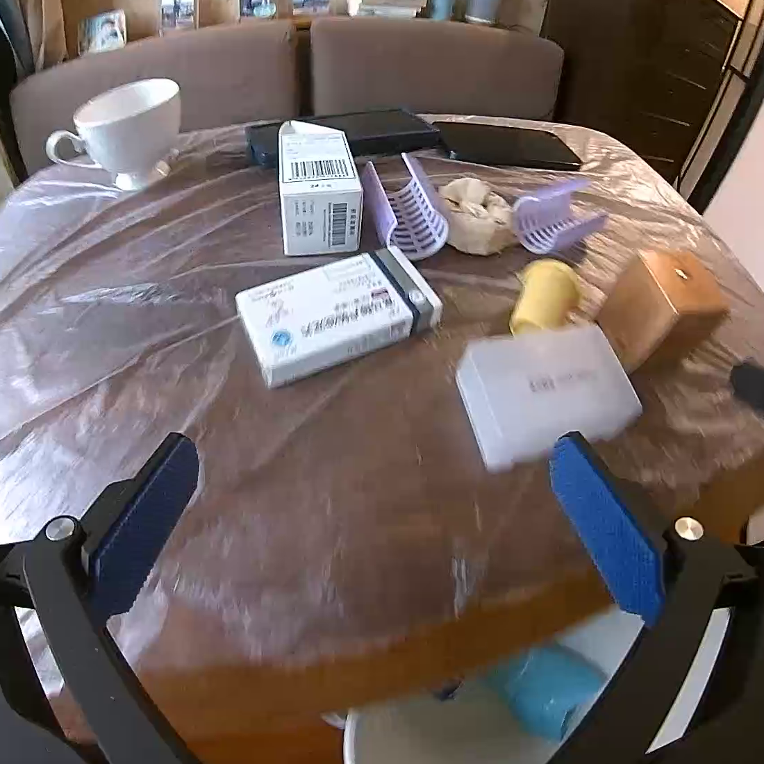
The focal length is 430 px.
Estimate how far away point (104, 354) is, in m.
0.186
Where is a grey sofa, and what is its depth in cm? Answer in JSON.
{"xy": [432, 67], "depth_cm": 118.6}
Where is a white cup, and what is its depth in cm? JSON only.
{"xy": [125, 131], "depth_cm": 23.0}
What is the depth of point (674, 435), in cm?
18.1
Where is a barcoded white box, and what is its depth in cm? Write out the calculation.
Pixel: (319, 196)
Endpoints: (278, 190), (360, 184)
Span in pixels = √((360 - 278)² + (190 - 184)²) = 82 px
Physical span ≈ 4.3 cm
Depth = focal length · physical span / span in pixels = 430 · 4.3 / 82 = 22.5 cm
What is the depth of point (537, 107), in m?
1.374
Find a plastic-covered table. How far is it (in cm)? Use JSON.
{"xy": [99, 322], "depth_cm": 19.7}
